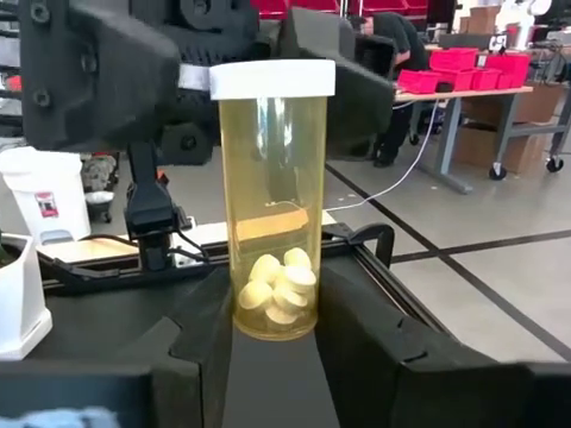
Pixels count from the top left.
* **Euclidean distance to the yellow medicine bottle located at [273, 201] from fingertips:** 3.2 cm
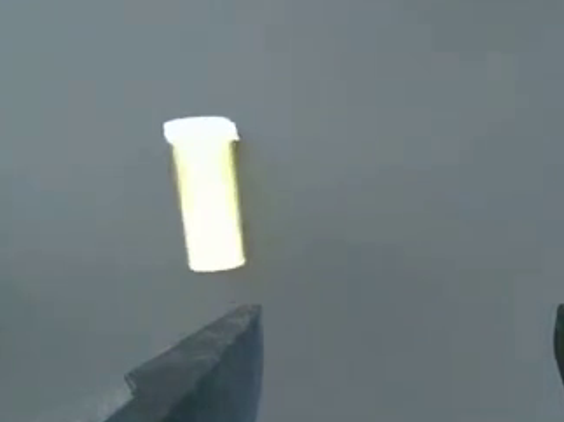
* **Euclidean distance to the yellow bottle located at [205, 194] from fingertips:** 15.0 cm
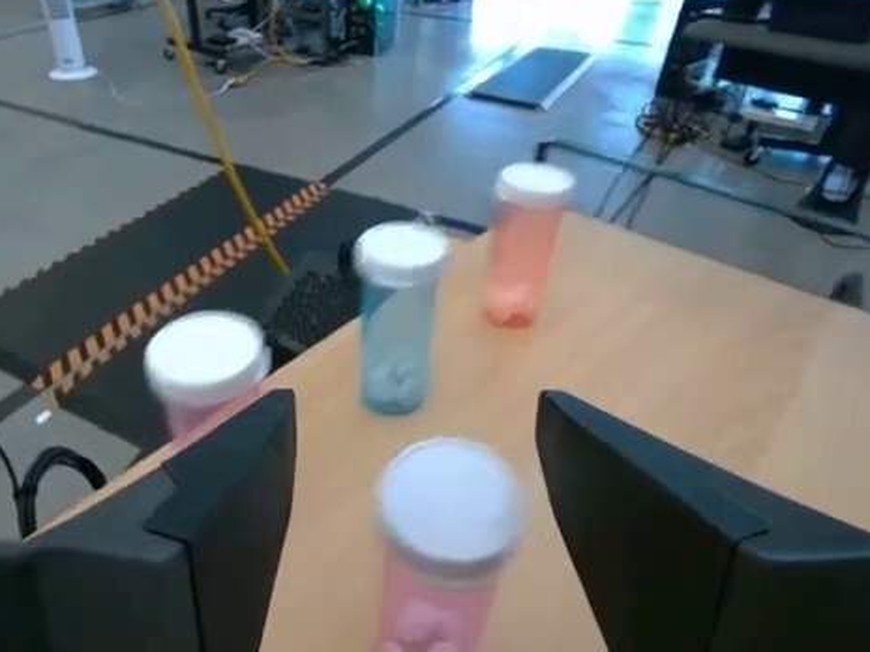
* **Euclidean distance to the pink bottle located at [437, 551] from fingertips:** 2.1 cm
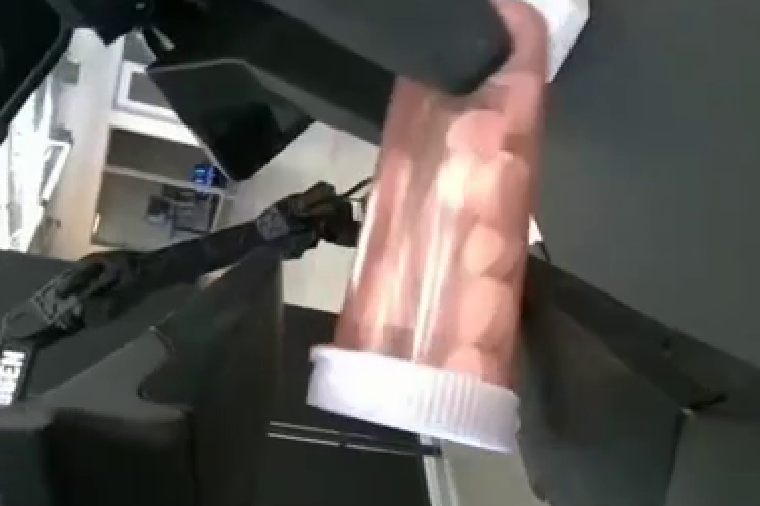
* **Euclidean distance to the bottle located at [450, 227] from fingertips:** 2.8 cm
